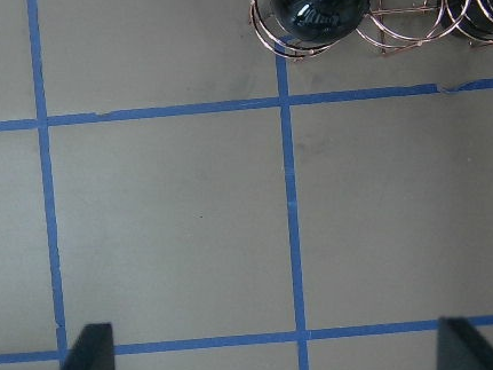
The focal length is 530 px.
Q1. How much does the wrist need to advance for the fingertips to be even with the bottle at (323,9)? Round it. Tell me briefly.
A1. Approx. 20 centimetres.

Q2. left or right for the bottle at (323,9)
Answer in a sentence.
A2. It's right for the bottle at (323,9).

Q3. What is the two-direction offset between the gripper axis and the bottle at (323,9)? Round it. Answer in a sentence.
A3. It's 5 centimetres right and 12 centimetres up in the gripper's frame.

